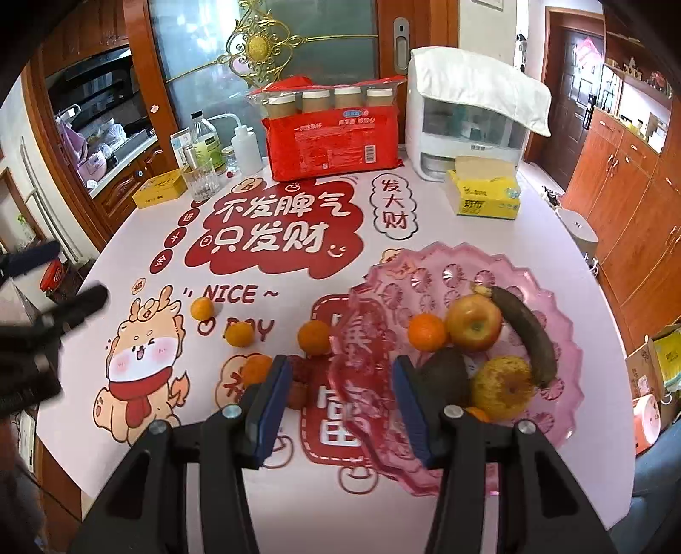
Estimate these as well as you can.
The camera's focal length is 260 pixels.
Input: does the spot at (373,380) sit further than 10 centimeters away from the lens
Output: yes
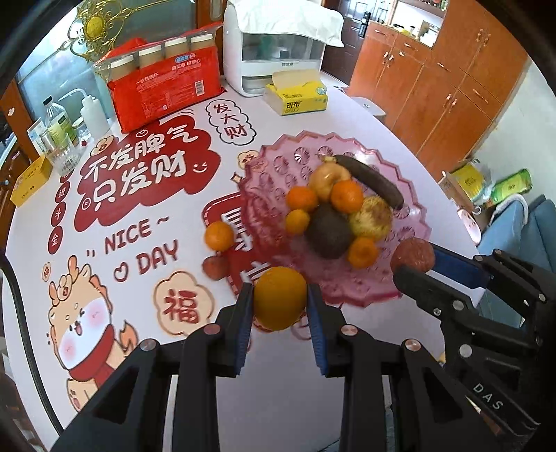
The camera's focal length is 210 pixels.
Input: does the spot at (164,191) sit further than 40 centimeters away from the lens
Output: no
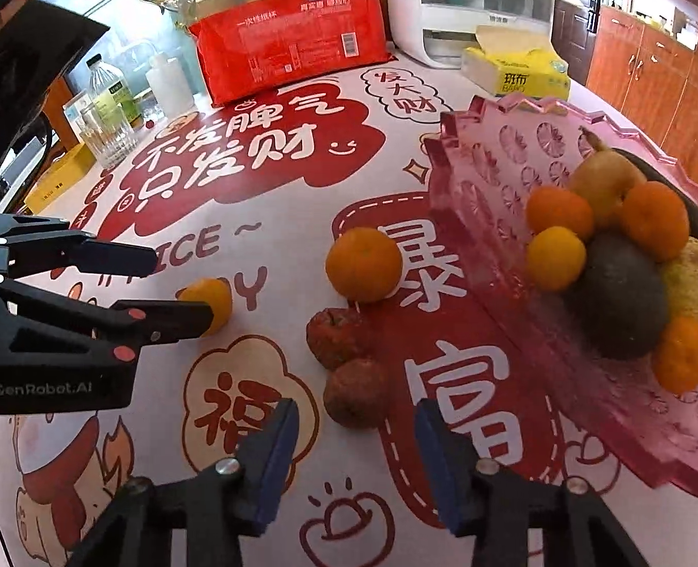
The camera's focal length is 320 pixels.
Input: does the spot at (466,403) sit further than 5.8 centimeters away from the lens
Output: yes
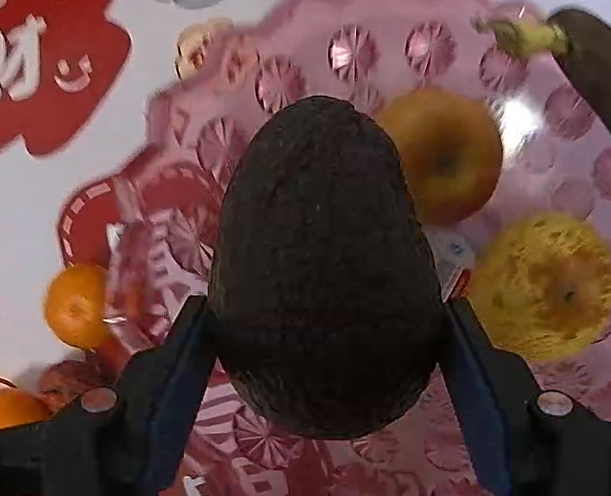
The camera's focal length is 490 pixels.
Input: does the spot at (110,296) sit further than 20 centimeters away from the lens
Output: no
